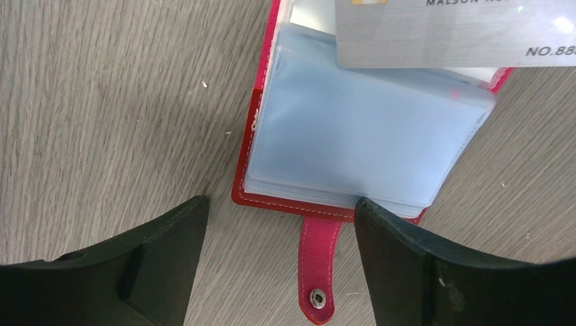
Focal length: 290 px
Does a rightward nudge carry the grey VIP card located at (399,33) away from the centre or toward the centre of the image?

Away from the centre

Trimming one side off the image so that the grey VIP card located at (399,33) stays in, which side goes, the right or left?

Left

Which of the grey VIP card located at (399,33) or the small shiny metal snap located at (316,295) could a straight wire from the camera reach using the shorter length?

The grey VIP card

